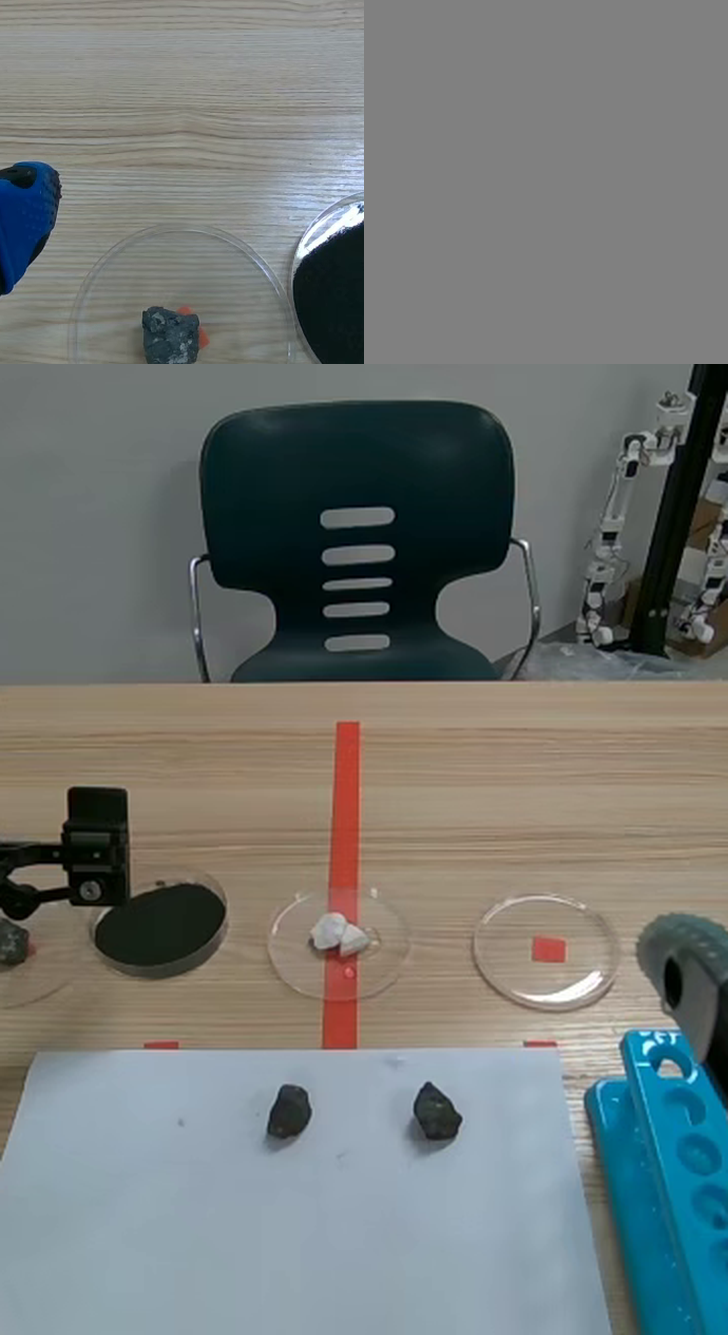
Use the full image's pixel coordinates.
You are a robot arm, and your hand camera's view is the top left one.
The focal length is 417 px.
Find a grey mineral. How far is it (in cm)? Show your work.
Pixel: (171, 340)
Edge pixels: (143, 341), (198, 341)
Size in the image = 198 - 143 = 55 px
Physical size ≈ 2.2 cm
Depth = focal length · physical size / size in the image = 417 · 2.2 / 55 = 16.7 cm
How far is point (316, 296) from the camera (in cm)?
17.8
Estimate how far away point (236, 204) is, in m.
0.20
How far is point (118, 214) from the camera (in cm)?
20.4
